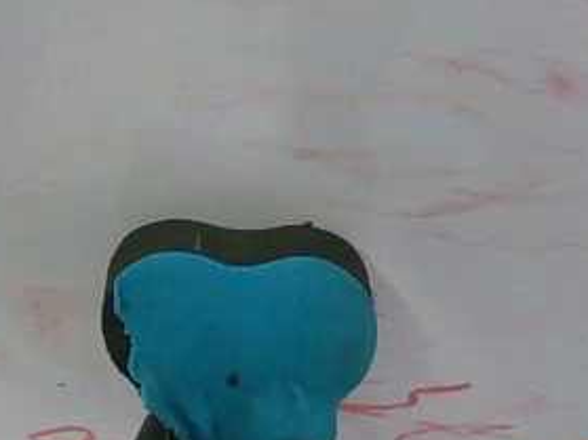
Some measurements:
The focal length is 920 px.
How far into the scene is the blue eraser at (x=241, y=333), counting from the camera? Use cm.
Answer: roughly 12.2 cm
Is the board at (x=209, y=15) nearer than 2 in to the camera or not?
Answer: nope
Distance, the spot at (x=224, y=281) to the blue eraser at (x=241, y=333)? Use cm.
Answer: roughly 0.7 cm
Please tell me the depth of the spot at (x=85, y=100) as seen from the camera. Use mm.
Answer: roughly 115 mm
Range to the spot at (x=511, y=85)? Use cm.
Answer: roughly 11.3 cm
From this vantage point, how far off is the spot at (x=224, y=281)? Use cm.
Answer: roughly 12.2 cm
